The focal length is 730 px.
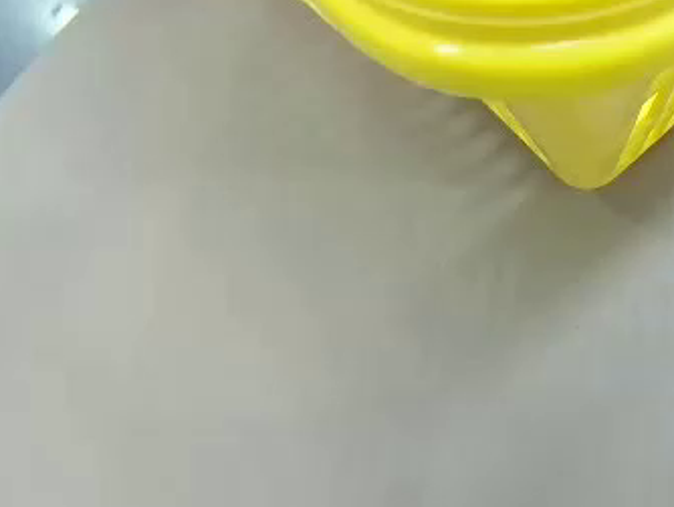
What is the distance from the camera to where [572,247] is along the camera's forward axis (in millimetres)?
240

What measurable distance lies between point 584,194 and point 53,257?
22.8 centimetres

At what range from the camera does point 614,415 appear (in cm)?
22.5

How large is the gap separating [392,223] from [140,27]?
0.520 ft

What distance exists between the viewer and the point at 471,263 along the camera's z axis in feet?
0.82

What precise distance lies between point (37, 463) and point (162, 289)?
10.1cm

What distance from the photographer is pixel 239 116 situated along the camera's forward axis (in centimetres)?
29.5

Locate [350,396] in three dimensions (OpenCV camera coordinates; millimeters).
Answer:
(4, 51, 257)

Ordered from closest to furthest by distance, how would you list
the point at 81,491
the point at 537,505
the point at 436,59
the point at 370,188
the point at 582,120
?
the point at 436,59, the point at 582,120, the point at 537,505, the point at 370,188, the point at 81,491

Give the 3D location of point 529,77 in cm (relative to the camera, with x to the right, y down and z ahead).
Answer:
(3.3, -3.1, 12.3)

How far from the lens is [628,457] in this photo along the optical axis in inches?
8.68

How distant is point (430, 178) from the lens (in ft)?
0.86

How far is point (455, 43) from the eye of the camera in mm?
123

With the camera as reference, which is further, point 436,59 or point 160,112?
point 160,112

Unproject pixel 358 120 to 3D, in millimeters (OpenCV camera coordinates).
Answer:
(7, -51, 276)

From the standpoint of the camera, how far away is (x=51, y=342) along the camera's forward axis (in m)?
0.31

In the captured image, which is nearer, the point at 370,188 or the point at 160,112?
the point at 370,188

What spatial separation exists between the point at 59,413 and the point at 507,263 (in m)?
0.20

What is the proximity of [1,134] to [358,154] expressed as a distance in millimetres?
195

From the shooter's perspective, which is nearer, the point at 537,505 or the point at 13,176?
the point at 537,505

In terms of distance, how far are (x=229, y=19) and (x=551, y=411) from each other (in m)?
0.21

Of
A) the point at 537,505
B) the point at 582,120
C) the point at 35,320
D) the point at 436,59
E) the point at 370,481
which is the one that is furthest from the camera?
the point at 35,320

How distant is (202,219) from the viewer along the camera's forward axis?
0.956 ft
